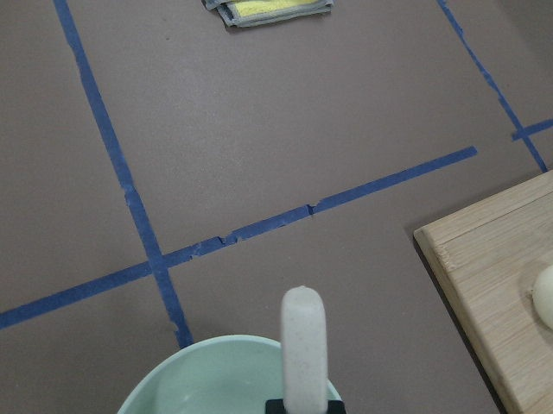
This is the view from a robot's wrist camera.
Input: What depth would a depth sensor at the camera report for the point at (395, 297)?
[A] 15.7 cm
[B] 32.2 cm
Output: [B]
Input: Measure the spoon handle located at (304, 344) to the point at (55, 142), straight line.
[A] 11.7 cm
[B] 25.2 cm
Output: [B]
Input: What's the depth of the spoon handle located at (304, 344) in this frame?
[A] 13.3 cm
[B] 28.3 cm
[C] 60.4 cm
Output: [A]
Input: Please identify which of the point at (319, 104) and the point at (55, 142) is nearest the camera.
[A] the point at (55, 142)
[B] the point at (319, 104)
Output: [A]
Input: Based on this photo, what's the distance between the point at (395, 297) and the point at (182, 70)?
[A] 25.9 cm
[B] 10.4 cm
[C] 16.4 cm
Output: [A]
